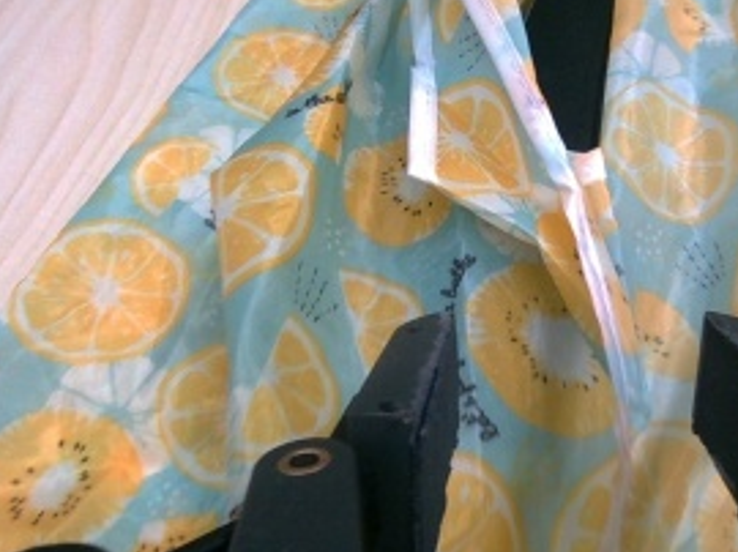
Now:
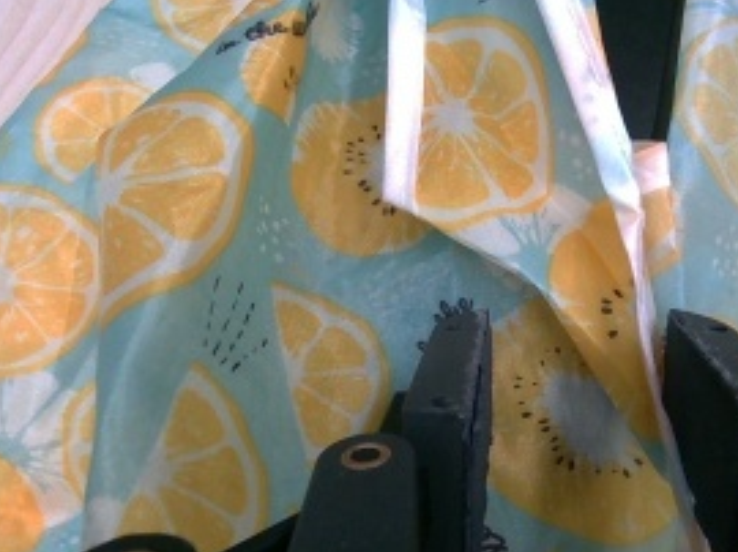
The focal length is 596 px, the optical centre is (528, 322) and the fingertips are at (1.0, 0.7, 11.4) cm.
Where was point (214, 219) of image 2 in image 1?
[295, 225]
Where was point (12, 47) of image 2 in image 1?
[104, 118]
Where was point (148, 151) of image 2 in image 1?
[249, 183]
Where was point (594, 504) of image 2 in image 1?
[560, 408]
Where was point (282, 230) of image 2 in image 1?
[342, 235]
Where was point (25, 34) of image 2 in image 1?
[113, 109]
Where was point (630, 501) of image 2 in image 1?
[587, 407]
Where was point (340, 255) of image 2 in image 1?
[385, 247]
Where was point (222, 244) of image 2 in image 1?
[302, 241]
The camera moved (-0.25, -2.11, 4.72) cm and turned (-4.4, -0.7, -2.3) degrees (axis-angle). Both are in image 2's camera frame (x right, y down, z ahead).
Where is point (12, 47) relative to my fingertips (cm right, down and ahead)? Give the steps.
Same point in image 1: (104, 118)
Lens distortion: small
Corrected for the turn = (104, 118) rotated by (4.4, 0.7, 2.3) degrees = (112, 50)
Parallax in x = 112 - 12 = 100 px
Pixels from centre = 112 - 528 = -416 px
Depth = (focal length * move right - pixels from centre * move ahead) / parallax = (596 * (-0.25) - (-416) * 4.72) / 100 = (-149 - (-1963.52)) / 100 = 1814.52 / 100 = 18.1 cm
Right of the camera = (x - centre x) * depth / focal length = (12 - 528) * 18.1 / 596 = -15.7 cm
Down from the camera = (y - centre y) * depth / focal length = (47 - 322) * 18.1 / 596 = -8.4 cm
Offset = (right, down, depth) - fingertips = (-15.7, -8.4, 18.1) - (1.0, 0.7, 11.4) = (-16.7, -9.1, 6.7) cm
Between the fingers? no
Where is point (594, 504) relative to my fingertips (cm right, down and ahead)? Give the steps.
Same point in image 1: (560, 408)
Lens distortion: small
Corrected for the turn = (560, 408) rotated by (4.4, 0.7, 2.3) degrees = (564, 363)
Parallax in y = 363 - 504 = -141 px
Pixels from centre = 363 - 322 = 41 px
Depth = (focal length * move down - pixels from centre * move ahead) / parallax = (596 * (-2.11) - 41 * 4.72) / (-141) = (-1257.56 - 193.52) / (-141) = -1451.08 / (-141) = 10.3 cm
Right of the camera = (x - centre x) * depth / focal length = (594 - 528) * 10.3 / 596 = 1.1 cm
Down from the camera = (y - centre y) * depth / focal length = (504 - 322) * 10.3 / 596 = 3.1 cm
Offset = (right, down, depth) - fingertips = (1.1, 3.1, 10.3) - (1.0, 0.7, 11.4) = (0.1, 2.4, -1.1) cm
Between the fingers? no
